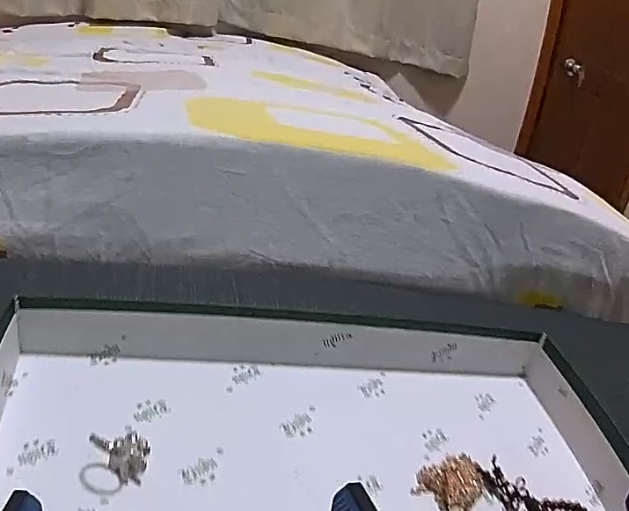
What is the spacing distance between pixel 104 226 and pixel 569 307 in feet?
1.623

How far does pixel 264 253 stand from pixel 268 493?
0.861ft

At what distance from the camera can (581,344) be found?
18.44 inches

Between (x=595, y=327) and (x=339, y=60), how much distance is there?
1492 millimetres

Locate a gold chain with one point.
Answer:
(449,482)

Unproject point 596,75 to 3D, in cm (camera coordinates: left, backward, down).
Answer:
(-125.2, -203.6, -82.3)

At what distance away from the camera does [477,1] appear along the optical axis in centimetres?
179.0

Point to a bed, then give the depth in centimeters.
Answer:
[92,151], 41.0 centimeters

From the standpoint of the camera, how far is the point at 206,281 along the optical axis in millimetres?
401

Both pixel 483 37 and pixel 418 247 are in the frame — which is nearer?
pixel 418 247

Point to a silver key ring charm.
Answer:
(119, 461)

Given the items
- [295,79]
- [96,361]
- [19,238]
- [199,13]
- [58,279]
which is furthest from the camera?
[199,13]

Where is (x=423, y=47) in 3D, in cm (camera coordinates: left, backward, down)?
(-41.8, -182.2, -75.2)

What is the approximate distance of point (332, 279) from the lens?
45.1 cm

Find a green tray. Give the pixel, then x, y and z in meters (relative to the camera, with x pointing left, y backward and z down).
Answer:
[269, 317], at (0.024, -0.285, 0.033)

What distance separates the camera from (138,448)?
0.714 ft

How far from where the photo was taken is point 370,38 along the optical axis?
174.8cm

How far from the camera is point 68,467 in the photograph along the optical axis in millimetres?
198

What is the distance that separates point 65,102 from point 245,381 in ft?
1.353

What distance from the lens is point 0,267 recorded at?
0.362 m

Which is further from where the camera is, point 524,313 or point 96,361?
point 524,313
